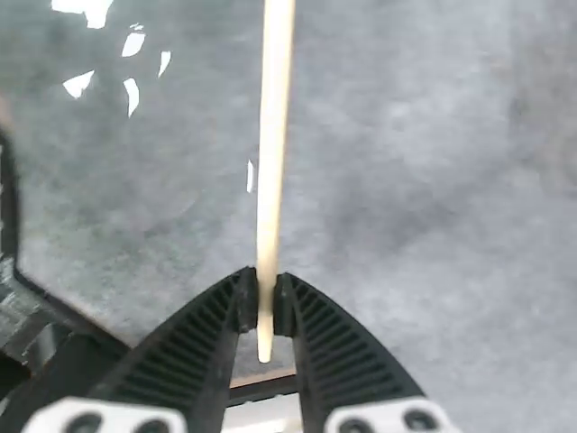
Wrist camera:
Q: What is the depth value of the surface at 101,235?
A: Roughly 17.1 cm
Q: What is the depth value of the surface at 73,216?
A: Roughly 16.8 cm
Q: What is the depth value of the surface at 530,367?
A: Roughly 19.4 cm
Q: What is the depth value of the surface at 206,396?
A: Roughly 8.2 cm
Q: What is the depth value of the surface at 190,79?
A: Roughly 14.7 cm
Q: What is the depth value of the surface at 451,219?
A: Roughly 16.6 cm
